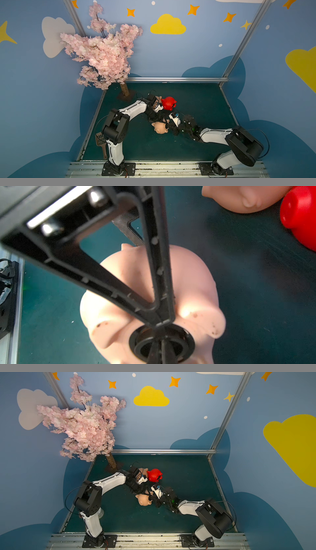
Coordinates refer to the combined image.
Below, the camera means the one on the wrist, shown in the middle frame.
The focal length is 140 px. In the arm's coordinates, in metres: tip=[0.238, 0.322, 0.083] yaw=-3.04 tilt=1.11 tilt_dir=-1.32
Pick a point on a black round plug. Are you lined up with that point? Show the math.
Black round plug: at (138, 345)
Going straight down, the gripper lands at: (158, 347)
Error right in the image ≈ -0.010 m
Error up in the image ≈ 0.000 m
Image right, in the arm's axes = (cos(yaw), sin(yaw)) = (cos(-3.04), sin(-3.04)) = (-0.995, -0.101)
Image up, in the arm's axes = (-sin(yaw), cos(yaw)) = (0.101, -0.995)
Move = error right * image right + error up * image up = -0.010 * (-0.995, -0.101) + 0.000 * (0.101, -0.995) = (0.010, 0.001) m
Goal = tip + move = (0.238, 0.322) + (0.010, 0.001) = (0.248, 0.323) m
Length of the move = sqrt(0.010^2 + 0.001^2) = 0.010 m
Lined up (within 0.02 m)? 0.010 < 0.02, so yes
